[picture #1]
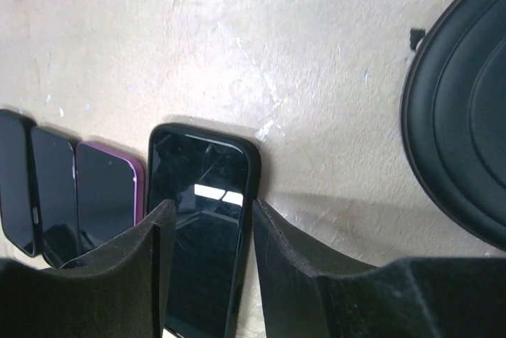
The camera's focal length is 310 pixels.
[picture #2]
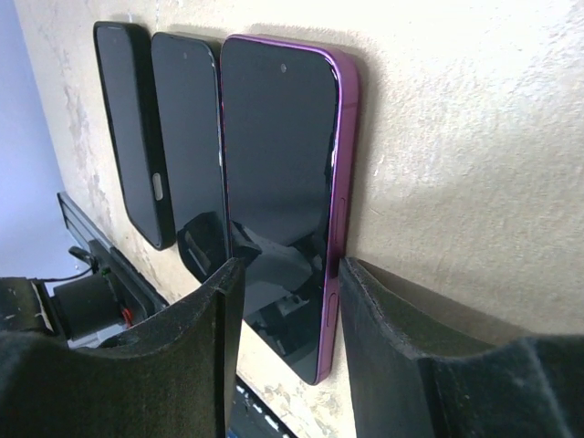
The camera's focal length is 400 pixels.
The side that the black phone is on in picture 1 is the left.
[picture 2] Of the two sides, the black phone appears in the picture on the left.
